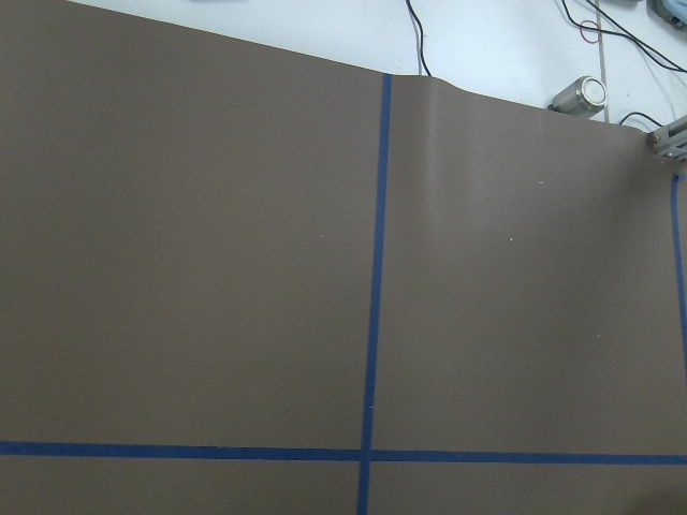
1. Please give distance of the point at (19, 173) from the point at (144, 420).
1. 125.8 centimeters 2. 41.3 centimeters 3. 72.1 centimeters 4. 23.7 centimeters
4
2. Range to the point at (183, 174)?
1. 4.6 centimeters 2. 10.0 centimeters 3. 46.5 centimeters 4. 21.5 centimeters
3
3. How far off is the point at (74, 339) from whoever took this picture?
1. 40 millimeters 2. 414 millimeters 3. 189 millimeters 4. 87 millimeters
2
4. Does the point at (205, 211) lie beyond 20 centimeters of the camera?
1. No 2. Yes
2
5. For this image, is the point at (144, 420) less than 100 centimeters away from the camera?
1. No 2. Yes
2
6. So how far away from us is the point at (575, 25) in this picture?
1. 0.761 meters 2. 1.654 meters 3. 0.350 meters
1
